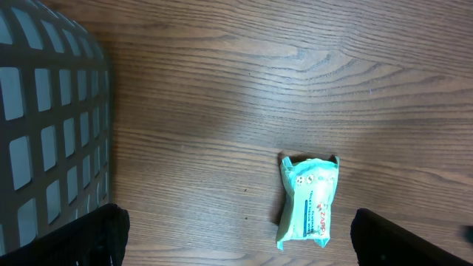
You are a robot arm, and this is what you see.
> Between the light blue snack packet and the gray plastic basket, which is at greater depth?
the light blue snack packet
